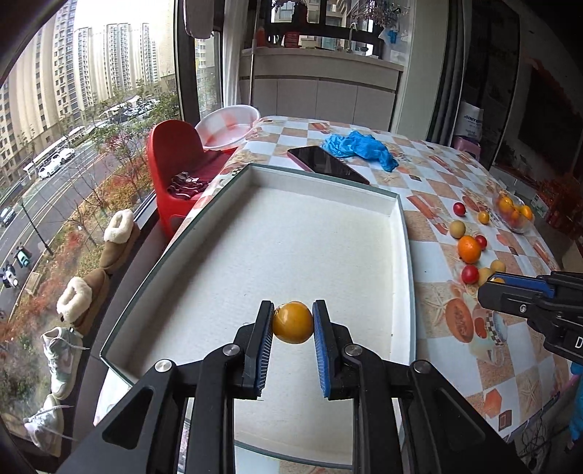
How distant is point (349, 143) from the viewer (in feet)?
1.439

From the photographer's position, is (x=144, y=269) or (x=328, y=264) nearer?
(x=328, y=264)

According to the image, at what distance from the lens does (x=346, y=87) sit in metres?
1.265

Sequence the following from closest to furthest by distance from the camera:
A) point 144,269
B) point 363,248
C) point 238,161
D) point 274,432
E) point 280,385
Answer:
point 274,432 < point 280,385 < point 363,248 < point 238,161 < point 144,269

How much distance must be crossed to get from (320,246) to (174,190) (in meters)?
0.745

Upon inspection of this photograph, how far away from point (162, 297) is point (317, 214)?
0.657ft

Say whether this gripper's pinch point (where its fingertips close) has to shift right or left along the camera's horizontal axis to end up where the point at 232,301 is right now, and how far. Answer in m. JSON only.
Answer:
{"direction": "left", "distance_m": 0.053}

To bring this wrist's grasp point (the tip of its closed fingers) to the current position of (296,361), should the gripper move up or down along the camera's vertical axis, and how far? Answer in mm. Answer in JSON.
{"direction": "down", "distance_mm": 49}

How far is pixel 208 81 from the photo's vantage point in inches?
49.64

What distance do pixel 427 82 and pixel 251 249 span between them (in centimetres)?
170.1

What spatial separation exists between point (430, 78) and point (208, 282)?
1769 mm

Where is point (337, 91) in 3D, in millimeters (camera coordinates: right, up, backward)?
(310, 1126, -1298)

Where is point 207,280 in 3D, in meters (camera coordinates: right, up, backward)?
(-0.081, -0.029, -0.198)

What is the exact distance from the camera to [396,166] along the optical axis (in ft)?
1.361

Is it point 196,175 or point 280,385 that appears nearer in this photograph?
point 280,385

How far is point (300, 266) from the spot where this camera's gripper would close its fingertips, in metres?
0.090

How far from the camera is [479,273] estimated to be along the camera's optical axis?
20.8 centimetres

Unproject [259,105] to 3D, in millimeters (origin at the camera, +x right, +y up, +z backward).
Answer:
(-257, 1064, -1400)

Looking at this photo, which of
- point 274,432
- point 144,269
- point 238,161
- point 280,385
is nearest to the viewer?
point 274,432

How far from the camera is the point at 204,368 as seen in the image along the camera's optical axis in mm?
67

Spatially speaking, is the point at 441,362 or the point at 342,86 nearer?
the point at 441,362

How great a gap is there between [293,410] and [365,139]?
0.483 m

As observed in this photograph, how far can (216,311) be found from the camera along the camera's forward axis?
177mm

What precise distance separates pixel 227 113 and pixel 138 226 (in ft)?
2.760

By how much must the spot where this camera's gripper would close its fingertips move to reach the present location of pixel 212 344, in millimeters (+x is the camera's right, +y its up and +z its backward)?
(-63, -39, -26)

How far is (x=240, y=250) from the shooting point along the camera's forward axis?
0.228m

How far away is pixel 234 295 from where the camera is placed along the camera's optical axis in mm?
190
